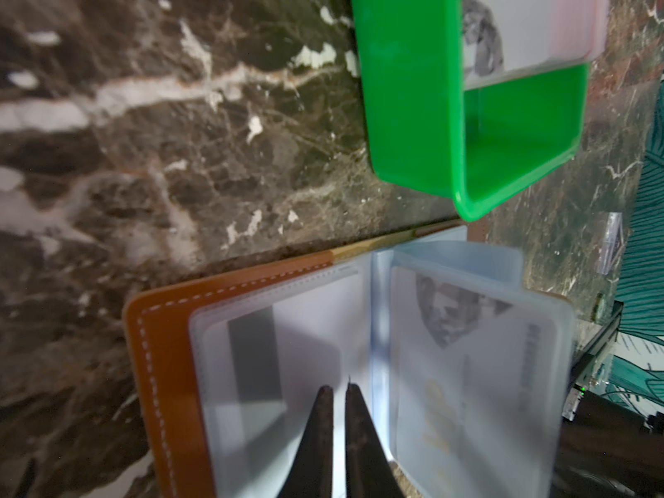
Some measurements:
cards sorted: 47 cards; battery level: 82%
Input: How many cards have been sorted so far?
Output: So far, 47 cards have been sorted.
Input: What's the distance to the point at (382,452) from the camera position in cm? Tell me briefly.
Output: It's roughly 6.7 centimetres from the lens.
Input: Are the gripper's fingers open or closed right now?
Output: Almost closed, with a narrow gap
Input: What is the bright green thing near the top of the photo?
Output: It is a green plastic open container or holder with a pale card in it.
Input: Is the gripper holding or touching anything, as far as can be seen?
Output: Not clearly; it's over the card holder
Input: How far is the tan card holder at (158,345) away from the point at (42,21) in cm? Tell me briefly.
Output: About 6.6 centimetres apart.
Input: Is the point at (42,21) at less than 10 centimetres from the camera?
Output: Yes.
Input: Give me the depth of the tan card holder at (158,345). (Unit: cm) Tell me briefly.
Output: Maybe 7.0 centimetres.
